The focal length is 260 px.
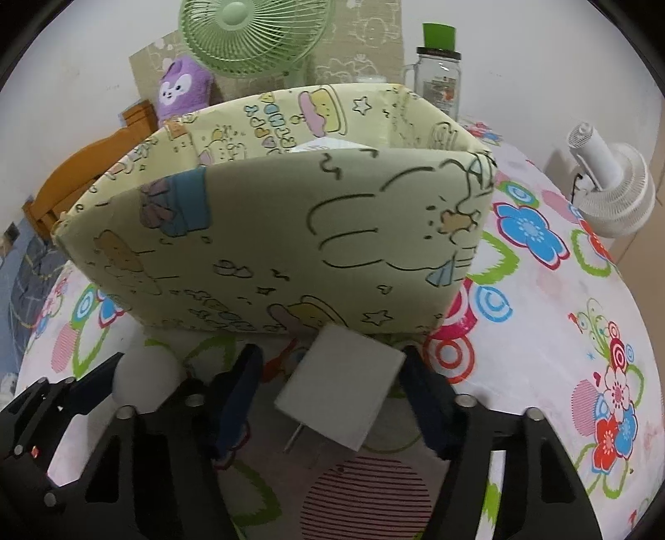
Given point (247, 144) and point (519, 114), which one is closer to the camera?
point (247, 144)

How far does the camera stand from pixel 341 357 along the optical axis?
0.101 meters

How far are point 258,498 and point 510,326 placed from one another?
0.162 meters

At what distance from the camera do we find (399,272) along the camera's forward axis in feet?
0.275

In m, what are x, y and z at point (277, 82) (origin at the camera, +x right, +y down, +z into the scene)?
(-0.106, -0.406, 0.387)

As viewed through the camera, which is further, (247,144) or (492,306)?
(247,144)

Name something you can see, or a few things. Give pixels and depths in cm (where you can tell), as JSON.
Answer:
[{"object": "box", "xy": [291, 249], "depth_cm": 7.7}, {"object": "white fan", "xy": [610, 187]}, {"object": "green cap", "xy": [439, 37]}, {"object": "white plug adapter", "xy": [336, 394], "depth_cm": 9.2}]

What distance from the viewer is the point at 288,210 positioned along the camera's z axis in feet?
0.214

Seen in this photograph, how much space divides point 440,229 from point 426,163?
2.1 cm

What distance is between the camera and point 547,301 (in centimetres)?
12.8

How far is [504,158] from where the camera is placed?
261mm

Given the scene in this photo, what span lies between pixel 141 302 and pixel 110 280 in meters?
0.023

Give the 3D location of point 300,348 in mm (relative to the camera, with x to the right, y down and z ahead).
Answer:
(-16, 34, 131)

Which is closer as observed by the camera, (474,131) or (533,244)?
(533,244)

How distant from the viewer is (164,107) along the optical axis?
0.321 meters

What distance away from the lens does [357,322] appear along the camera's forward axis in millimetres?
113

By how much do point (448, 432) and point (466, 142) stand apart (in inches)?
3.50

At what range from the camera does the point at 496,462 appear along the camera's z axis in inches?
3.16
